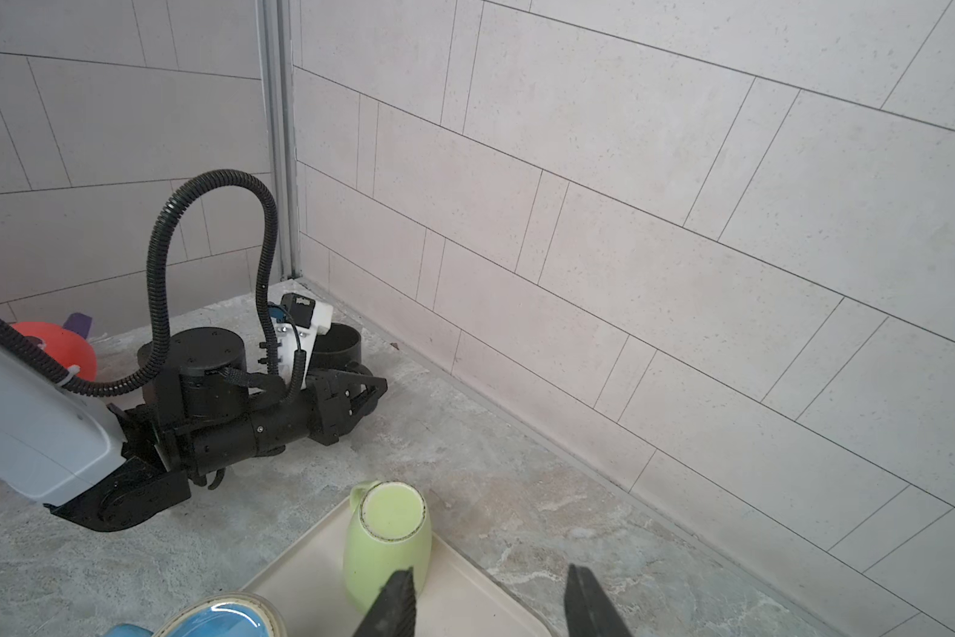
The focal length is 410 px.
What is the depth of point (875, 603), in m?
0.490
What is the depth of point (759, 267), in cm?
41.9
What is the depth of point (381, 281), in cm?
71.6
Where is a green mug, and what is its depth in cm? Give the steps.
Position in the image: (388, 534)
Edges: (345, 545), (430, 551)
Span in the image = sqrt((430 - 345)^2 + (551 - 545)^2) = 85 px
True span ≈ 7.5 cm
Distance = focal length * true span / span in the image = 410 * 7.5 / 85 = 36.2 cm
